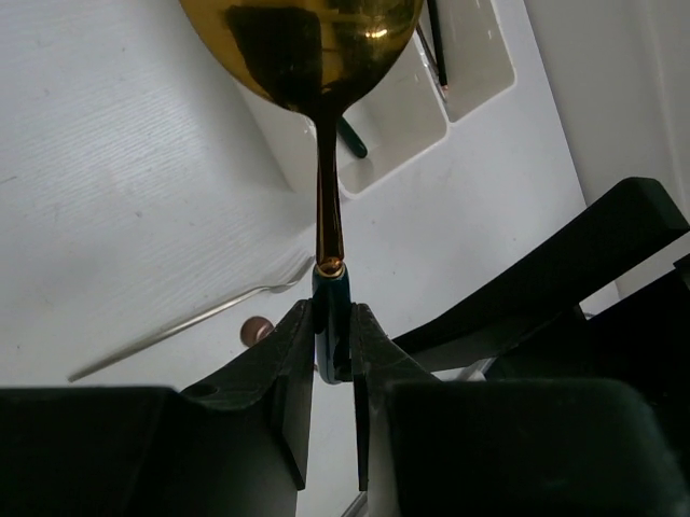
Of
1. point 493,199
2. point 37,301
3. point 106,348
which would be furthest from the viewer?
point 493,199

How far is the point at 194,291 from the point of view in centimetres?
35.4

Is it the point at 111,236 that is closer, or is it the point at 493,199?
the point at 111,236

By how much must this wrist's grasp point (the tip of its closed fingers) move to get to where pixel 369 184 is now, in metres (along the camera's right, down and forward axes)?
(0.023, -0.083, 0.202)

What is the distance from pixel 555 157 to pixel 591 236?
0.63m

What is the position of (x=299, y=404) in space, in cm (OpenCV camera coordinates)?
(-1.1, 3.2, 9.7)

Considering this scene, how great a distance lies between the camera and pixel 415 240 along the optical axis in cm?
50.1

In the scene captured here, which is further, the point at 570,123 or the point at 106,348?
the point at 570,123

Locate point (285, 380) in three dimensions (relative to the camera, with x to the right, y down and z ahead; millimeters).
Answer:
(-12, 22, 81)

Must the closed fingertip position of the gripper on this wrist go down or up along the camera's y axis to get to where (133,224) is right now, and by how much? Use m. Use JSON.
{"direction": "up", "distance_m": 0.047}

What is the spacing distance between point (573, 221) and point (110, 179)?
314 mm

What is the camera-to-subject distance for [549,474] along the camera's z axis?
30mm

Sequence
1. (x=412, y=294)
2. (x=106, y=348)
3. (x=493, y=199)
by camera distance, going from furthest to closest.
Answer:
(x=493, y=199), (x=412, y=294), (x=106, y=348)

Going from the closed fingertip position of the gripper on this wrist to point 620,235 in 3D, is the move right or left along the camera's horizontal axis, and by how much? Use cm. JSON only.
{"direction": "right", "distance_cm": 8.8}

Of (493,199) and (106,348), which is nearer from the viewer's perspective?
(106,348)

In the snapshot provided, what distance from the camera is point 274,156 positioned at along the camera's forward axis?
39.2 centimetres

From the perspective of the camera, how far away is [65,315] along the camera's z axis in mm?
301

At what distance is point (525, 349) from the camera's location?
177 mm

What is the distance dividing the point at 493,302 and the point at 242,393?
10.3 centimetres

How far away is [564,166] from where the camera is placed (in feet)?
2.30

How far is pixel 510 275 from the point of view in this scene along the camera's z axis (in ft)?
0.48

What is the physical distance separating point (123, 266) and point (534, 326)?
0.29m

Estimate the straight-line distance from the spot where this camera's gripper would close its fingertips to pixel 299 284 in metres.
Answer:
0.27

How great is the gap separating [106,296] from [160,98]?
162 millimetres

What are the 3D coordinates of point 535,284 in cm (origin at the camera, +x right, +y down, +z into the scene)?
(6.3, 0.7, 14.1)

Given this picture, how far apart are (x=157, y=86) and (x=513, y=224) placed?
493mm

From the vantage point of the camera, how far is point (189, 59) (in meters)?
0.35
